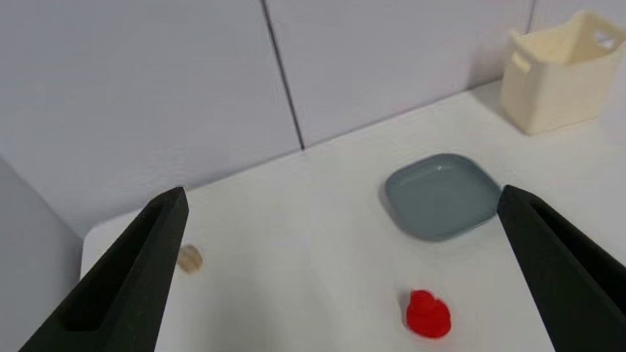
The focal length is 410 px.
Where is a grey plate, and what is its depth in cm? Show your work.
Location: (440, 191)
Endpoints: (395, 215), (488, 176)
Size in pixels = √((488 - 395)² + (215 - 176)²) = 101 px
Physical size ≈ 13.4 cm
Distance from the camera = focal length · physical size / size in pixels = 410 · 13.4 / 101 = 54.4 cm
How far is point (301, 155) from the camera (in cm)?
67.5
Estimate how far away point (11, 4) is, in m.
0.441
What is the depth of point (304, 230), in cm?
57.0
